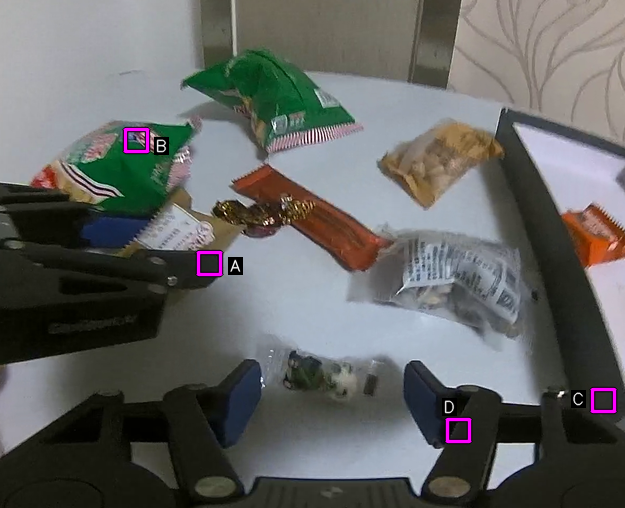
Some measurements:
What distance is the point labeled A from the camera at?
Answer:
18.6 cm
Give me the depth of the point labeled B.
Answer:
21.7 cm
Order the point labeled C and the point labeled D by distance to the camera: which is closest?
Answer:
The point labeled D
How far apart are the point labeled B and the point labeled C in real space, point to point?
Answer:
28.4 cm
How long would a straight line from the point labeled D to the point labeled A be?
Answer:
14.3 cm
